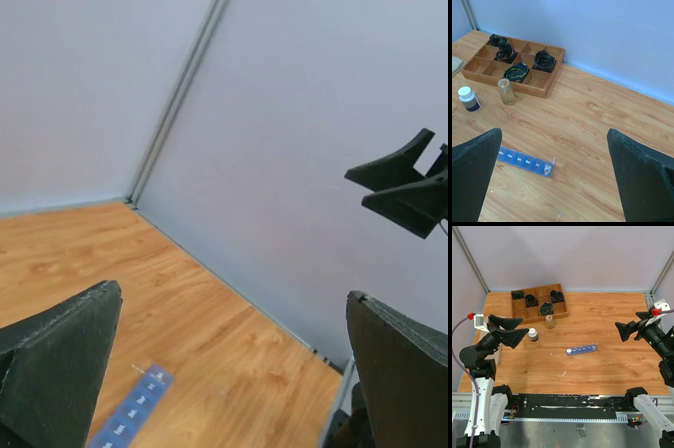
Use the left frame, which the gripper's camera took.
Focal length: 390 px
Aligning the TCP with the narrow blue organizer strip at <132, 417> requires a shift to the left.
